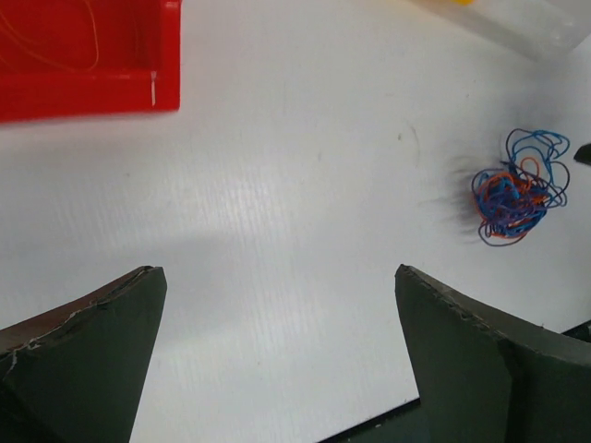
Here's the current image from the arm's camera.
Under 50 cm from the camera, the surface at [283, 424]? yes
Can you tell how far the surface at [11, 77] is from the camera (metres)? about 0.194 m
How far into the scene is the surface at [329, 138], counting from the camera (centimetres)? about 31.2 cm
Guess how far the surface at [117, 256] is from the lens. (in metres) about 0.256 m
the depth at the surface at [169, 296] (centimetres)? about 27.0 cm
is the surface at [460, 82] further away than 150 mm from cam yes
